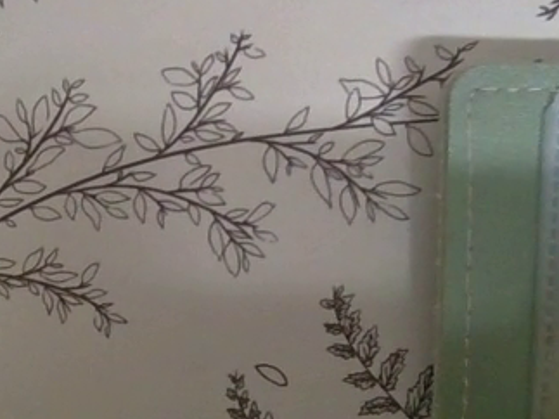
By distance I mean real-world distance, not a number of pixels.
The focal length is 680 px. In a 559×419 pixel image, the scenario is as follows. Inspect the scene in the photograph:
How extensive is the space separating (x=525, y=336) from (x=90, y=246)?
0.064 m

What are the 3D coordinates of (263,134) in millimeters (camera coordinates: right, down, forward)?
(-3, -11, 101)

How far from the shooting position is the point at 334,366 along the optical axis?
0.331 ft

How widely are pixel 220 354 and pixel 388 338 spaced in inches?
0.98

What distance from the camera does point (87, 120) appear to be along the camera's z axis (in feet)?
0.330

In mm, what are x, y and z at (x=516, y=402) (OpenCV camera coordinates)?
(33, 27, 97)

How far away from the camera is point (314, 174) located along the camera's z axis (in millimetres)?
101

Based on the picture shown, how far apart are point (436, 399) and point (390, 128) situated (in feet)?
0.131

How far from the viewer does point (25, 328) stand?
10.1 cm

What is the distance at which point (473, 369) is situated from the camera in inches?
3.86

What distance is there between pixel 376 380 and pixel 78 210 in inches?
2.02

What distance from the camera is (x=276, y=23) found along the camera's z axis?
0.330 ft

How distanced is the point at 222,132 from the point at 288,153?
0.010 meters

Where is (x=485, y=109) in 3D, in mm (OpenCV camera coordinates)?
(29, -14, 98)

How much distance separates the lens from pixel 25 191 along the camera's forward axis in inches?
3.96

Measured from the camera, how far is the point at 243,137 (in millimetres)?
101

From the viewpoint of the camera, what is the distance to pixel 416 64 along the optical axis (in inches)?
3.97

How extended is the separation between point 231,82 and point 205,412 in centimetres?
5.0
